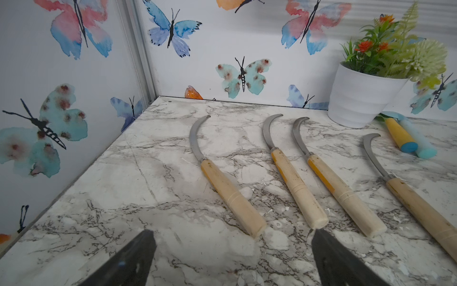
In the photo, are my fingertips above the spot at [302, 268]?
Yes.

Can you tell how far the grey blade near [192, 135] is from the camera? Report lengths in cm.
I'd say 32.0 centimetres.

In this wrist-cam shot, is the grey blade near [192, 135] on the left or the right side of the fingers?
Left, as far as I can tell.

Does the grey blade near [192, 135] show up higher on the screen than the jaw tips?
Yes.

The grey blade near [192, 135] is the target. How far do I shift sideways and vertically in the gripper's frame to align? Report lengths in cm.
It's 7.5 centimetres to the left and 4.0 centimetres down.

